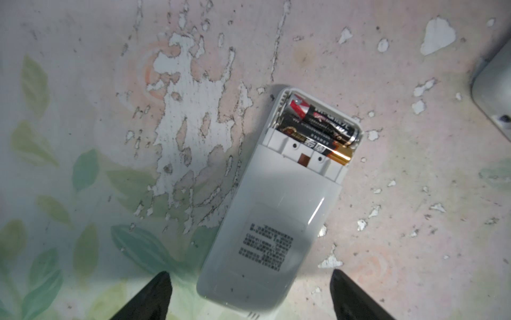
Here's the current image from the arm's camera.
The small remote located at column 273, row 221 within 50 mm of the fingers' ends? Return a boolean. True
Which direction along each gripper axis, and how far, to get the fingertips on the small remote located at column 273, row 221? Right by 15 mm, up by 23 mm and forward by 15 mm
